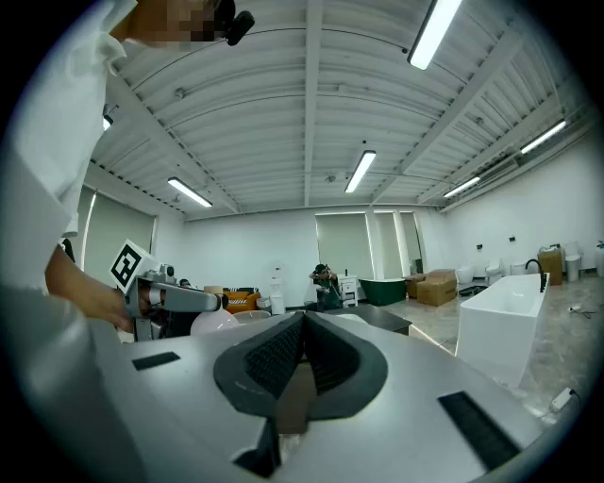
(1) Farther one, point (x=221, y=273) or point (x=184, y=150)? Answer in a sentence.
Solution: That's point (x=221, y=273).
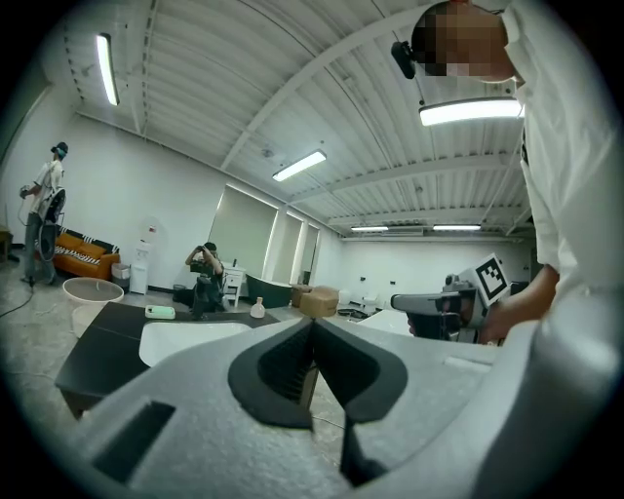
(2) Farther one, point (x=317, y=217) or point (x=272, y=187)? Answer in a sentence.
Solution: That's point (x=317, y=217).
